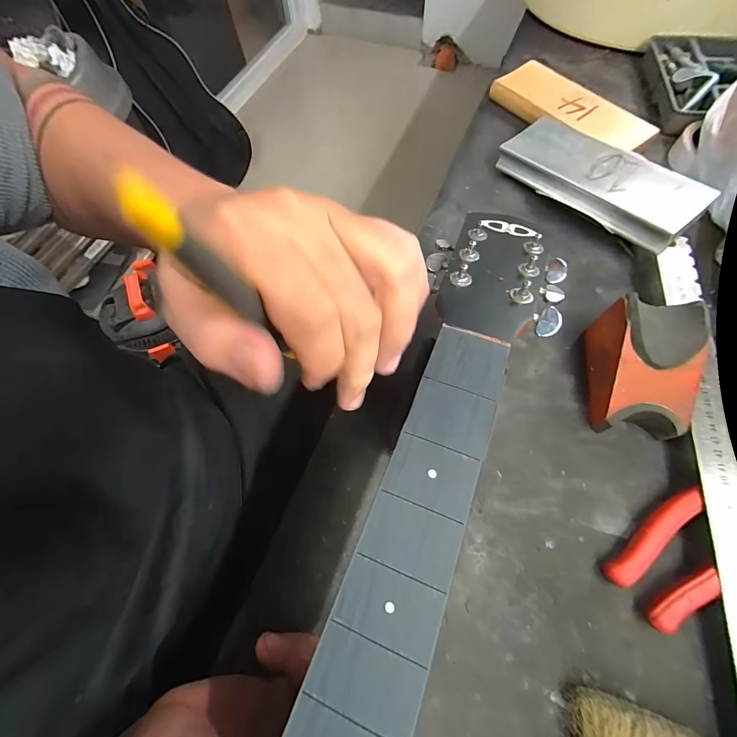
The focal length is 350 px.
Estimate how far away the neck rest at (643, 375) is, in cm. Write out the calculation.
Endpoints: (662, 306), (662, 439)
Actual size ~ 10.9 cm
Apparent size = 439 - 306 = 133 px
Distance from the camera = focal length * actual size / apparent size = 350 * 10.9 / 133 = 28.7 cm
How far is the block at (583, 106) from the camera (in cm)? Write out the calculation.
Endpoints: (503, 75), (638, 149)
Actual size ~ 19.5 cm
Apparent size = sqrt((638 - 503)**2 + (149 - 75)**2) = 154 px
Distance from the camera = focal length * actual size / apparent size = 350 * 19.5 / 154 = 44.3 cm
